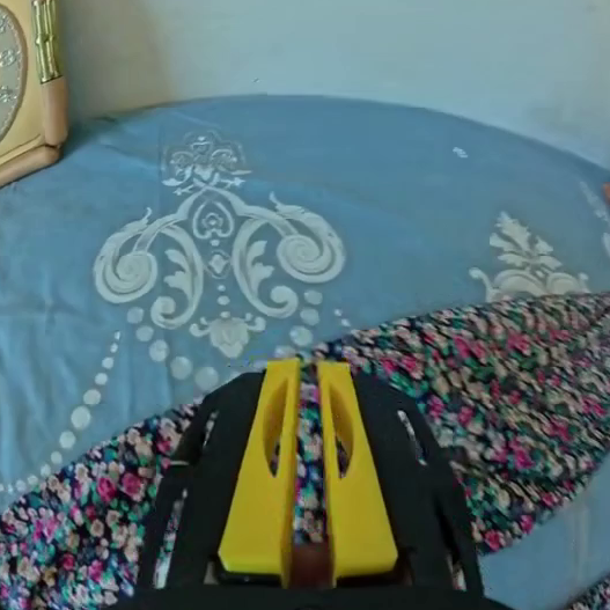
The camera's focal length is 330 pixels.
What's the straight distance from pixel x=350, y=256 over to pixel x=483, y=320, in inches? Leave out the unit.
6
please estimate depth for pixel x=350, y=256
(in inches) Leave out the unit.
12
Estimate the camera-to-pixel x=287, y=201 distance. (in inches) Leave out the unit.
13
